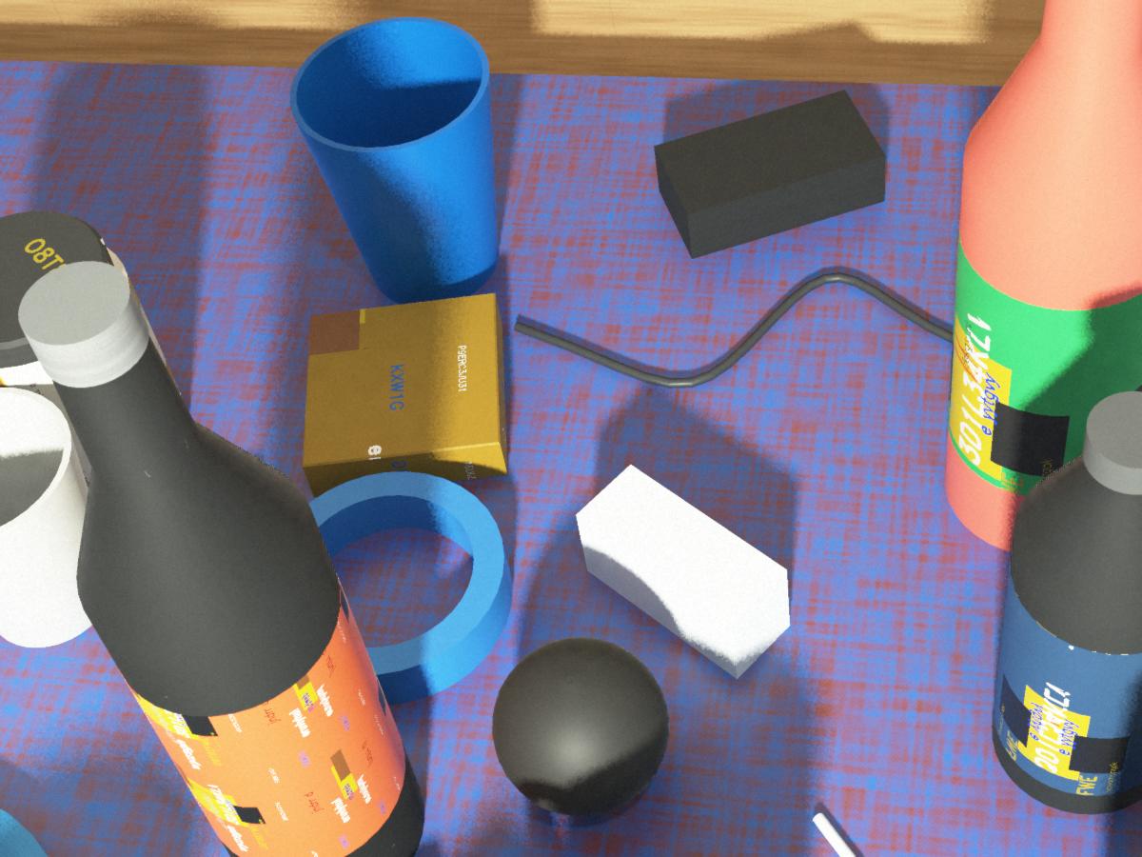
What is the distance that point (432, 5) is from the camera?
1052mm

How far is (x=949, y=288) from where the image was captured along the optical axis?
852 mm

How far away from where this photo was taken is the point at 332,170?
812mm

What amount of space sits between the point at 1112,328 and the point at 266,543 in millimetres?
306

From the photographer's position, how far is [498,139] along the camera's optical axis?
3.128 feet

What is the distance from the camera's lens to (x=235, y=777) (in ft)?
2.00

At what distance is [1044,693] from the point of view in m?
0.63

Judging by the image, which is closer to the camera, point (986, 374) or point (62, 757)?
point (986, 374)

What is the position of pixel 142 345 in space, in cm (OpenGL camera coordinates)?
(-11.5, 2.2, -49.2)

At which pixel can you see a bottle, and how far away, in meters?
(219, 599), 0.543 meters

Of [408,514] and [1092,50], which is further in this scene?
[408,514]

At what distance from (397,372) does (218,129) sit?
0.23m

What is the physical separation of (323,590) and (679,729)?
0.20 m

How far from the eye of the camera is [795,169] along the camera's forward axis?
2.854 feet

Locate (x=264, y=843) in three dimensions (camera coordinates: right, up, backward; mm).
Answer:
(-108, -146, -647)

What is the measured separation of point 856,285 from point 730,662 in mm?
215

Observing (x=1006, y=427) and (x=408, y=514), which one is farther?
(x=408, y=514)

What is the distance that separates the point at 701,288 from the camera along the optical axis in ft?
2.85
